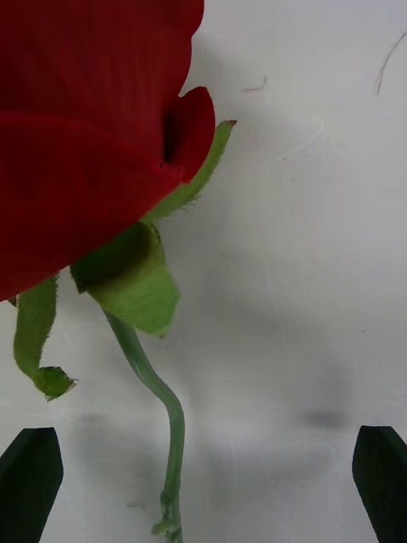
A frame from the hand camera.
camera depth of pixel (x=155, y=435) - 112 millimetres
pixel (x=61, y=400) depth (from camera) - 113 millimetres
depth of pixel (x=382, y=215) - 92 millimetres
